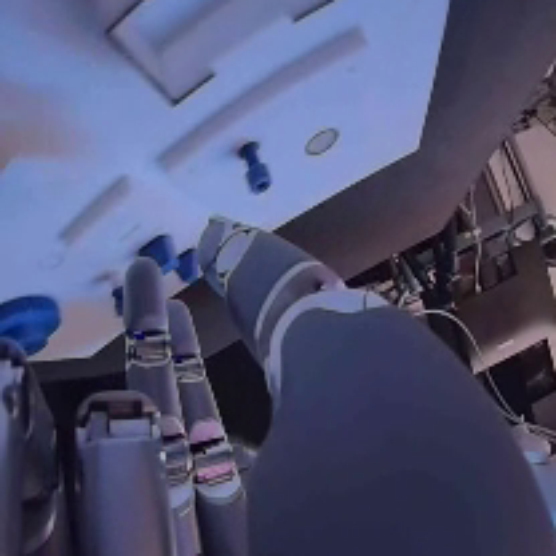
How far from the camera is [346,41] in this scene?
0.159 m

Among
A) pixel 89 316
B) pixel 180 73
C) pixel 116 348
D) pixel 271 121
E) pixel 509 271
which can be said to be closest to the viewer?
pixel 180 73

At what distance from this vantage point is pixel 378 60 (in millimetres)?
181

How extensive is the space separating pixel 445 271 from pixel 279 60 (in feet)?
2.429

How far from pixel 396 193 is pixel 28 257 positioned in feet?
1.179

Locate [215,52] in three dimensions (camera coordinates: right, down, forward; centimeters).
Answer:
(-2.0, -6.2, 11.5)

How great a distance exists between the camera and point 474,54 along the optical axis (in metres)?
0.209

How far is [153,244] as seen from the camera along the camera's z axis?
226 millimetres

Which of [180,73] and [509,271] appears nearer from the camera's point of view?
[180,73]

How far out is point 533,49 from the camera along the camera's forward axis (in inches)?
8.61

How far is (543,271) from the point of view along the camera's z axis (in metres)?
1.316

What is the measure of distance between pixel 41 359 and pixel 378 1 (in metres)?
0.364

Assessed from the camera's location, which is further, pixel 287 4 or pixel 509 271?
pixel 509 271

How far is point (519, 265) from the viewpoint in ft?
4.495

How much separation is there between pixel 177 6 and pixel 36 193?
10.2cm

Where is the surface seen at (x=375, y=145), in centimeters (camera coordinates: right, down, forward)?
(7.3, -8.2, 26.7)

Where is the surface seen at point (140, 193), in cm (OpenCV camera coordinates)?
(-7.3, -3.9, 18.8)

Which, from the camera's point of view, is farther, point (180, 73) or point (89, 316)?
point (89, 316)

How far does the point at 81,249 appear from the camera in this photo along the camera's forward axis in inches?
7.96

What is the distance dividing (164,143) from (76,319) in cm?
18.2

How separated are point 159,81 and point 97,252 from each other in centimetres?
13.2

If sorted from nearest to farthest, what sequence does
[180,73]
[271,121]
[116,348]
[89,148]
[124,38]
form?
[124,38], [180,73], [89,148], [271,121], [116,348]

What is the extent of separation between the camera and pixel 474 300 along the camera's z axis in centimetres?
139.7
